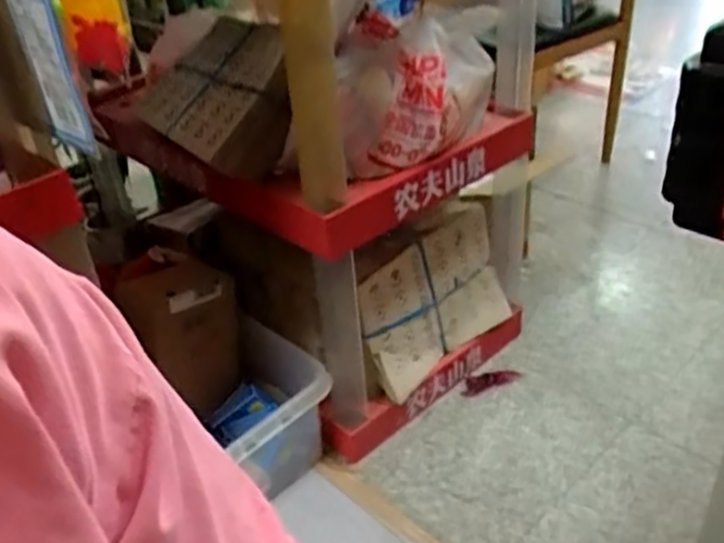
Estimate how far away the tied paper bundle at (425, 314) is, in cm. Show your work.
Edge pixels: (477, 203), (399, 404)
Actual size ~ 37.8 cm
Size in pixels = sqrt((477 - 399)**2 + (404 - 203)**2) = 216 px
Focal length ~ 720 px
Depth = focal length * actual size / size in pixels = 720 * 37.8 / 216 = 126.0 cm
